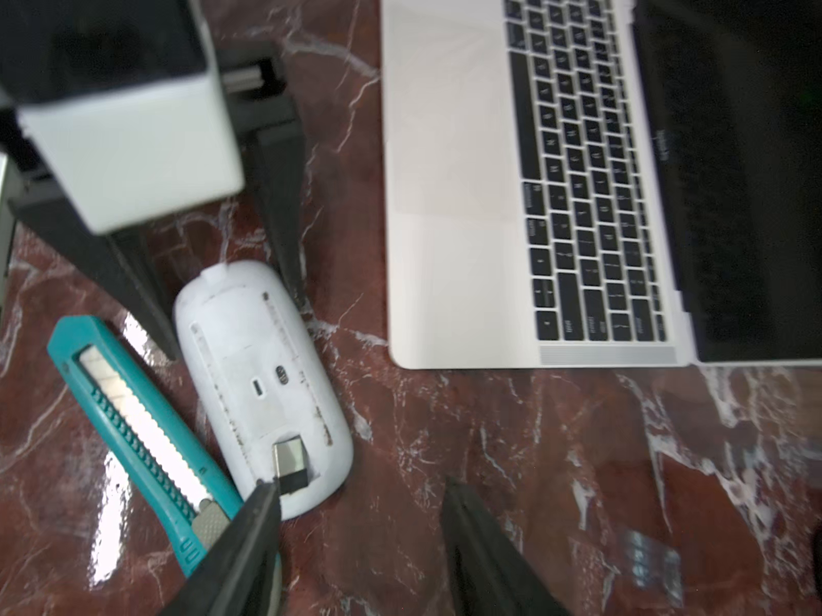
(1) How much reach is still needed along the approach axis to get level with the white mouse @ x=260, y=384?
(a) 6 cm (b) 3 cm
Solution: a
(2) how far do I still have to push forward to be even with the teal utility knife @ x=142, y=421
(a) 6 cm (b) 10 cm
Solution: a
(3) Need the left-right offset of the white mouse @ x=260, y=384 wrt the fingertips.
(a) right: 5 cm (b) left: 5 cm
Solution: b
(4) Which way should I jog the tool to line it up with the teal utility knife @ x=142, y=421, left or right?
(a) right (b) left
Solution: b
